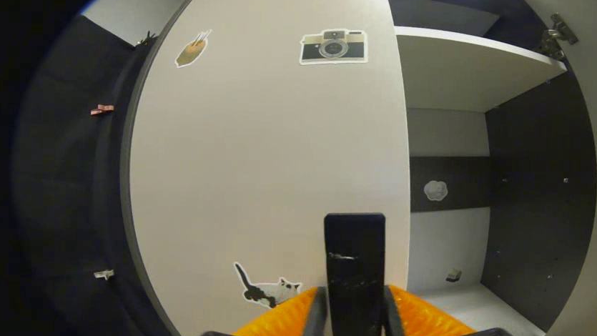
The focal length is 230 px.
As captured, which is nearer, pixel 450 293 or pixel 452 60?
pixel 452 60

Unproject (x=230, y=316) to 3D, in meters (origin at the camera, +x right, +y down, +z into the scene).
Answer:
(-0.072, 0.148, 0.161)

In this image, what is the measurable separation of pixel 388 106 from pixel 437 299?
45.7 cm

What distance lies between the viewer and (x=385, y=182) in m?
0.13

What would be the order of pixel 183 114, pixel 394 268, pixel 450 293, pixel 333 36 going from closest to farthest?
1. pixel 394 268
2. pixel 333 36
3. pixel 183 114
4. pixel 450 293

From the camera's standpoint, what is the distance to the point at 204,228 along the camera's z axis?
0.17 metres

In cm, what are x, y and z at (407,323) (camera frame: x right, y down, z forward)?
(4.5, 8.1, 7.2)

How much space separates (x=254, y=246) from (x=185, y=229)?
0.218 feet

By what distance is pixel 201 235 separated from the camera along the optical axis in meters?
0.17

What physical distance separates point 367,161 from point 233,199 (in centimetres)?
9.7

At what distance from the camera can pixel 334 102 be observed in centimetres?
14.4

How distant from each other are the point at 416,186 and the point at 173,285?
0.43m

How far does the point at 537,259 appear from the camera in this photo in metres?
0.17

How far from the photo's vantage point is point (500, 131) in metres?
0.30

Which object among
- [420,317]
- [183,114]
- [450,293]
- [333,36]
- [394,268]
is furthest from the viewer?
[450,293]

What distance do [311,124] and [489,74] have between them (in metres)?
0.27

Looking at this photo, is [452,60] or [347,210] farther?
[452,60]

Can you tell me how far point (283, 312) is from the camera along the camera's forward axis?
10.0 centimetres

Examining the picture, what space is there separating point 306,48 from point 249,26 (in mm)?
74

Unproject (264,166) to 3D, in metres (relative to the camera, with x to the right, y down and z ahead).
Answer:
(-0.023, -0.001, 0.153)

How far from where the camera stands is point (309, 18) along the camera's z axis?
15.6 cm

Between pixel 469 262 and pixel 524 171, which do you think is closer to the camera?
pixel 524 171

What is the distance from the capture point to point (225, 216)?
0.16 m
